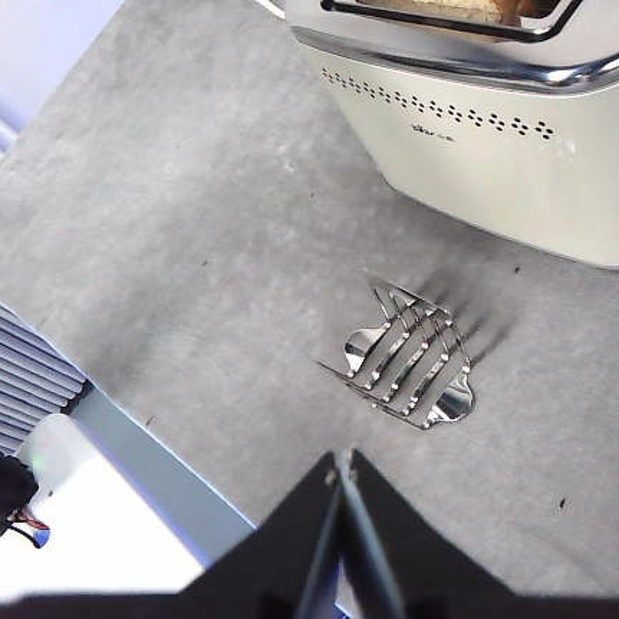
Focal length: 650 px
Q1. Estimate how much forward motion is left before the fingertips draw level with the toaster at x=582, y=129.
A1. 8.3 inches.

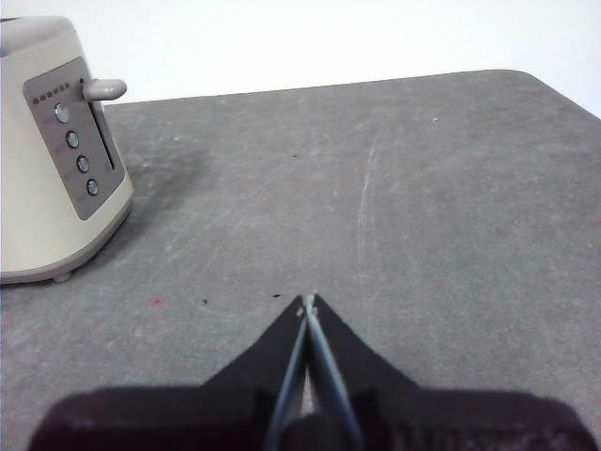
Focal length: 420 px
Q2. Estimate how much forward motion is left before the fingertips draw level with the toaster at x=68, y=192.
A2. 8.1 inches.

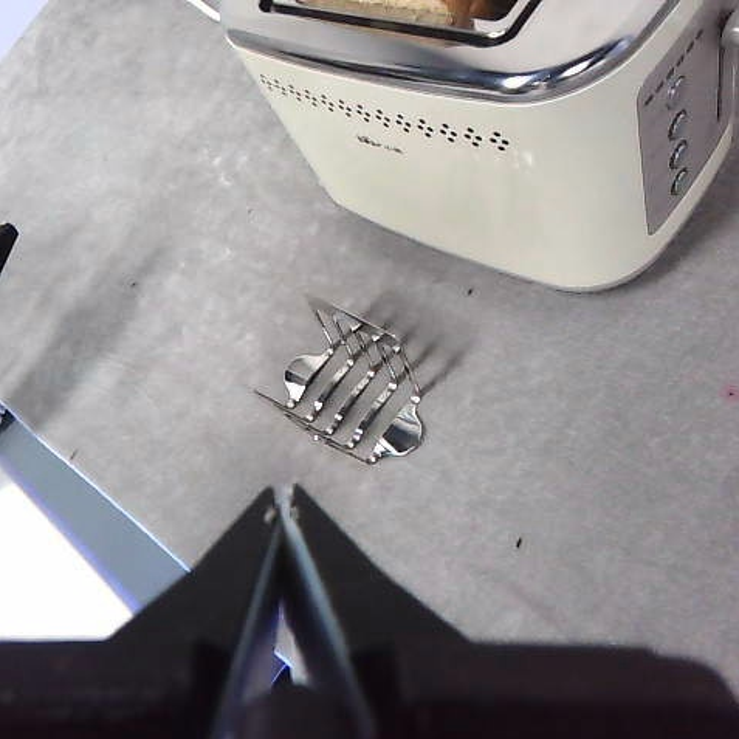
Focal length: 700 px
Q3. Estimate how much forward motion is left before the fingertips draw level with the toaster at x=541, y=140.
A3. 8.3 inches.

